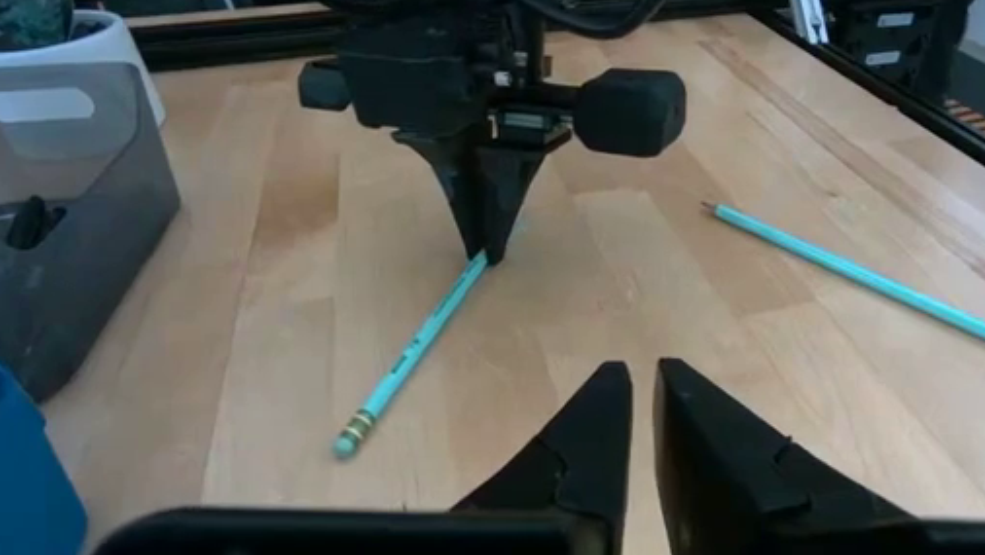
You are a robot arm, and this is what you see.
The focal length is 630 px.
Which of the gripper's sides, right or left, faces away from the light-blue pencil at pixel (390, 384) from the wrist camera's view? Right.
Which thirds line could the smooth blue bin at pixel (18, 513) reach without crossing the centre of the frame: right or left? Left.
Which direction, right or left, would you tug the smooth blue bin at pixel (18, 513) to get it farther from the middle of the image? Left.
